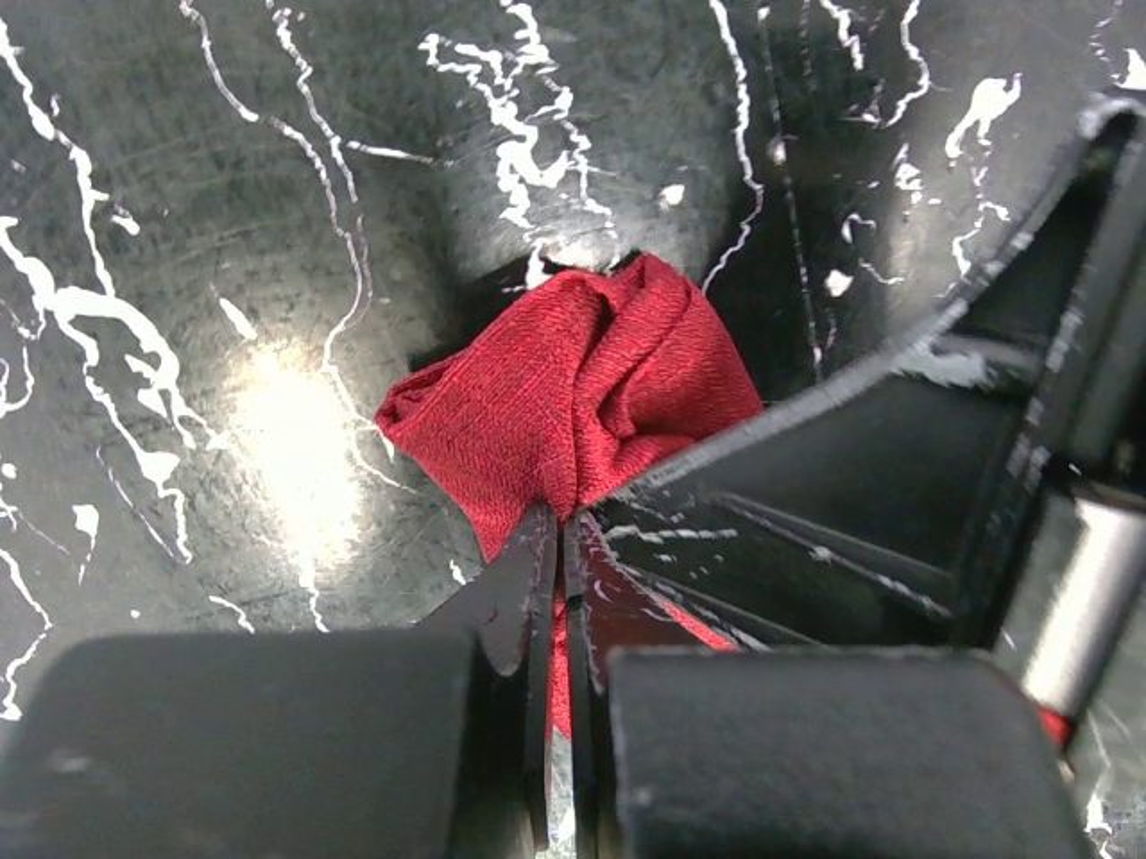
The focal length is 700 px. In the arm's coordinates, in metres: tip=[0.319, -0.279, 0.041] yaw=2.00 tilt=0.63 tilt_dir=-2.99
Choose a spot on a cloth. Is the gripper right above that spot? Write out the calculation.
Cloth: at (602, 374)
Spot straight below the gripper: (566, 526)
Gap right in the picture ~ 0.009 m
Gap up in the picture ~ 0.031 m
Picture right, in the arm's axes = (cos(yaw), sin(yaw)) = (cos(2.00), sin(2.00)) = (-0.416, 0.909)
Picture up, in the arm's axes = (-sin(yaw), cos(yaw)) = (-0.909, -0.416)
Move = gap right * picture right + gap up * picture up = 0.009 * (-0.416, 0.909) + 0.031 * (-0.909, -0.416) = (-0.032, -0.005) m
New position = tip + move = (0.319, -0.279) + (-0.032, -0.005) = (0.287, -0.284) m
Length of the move = sqrt((-0.032)**2 + (-0.005)**2) = 0.032 m
Lined up (within 0.02 m)? 0.032 >= 0.02, so no
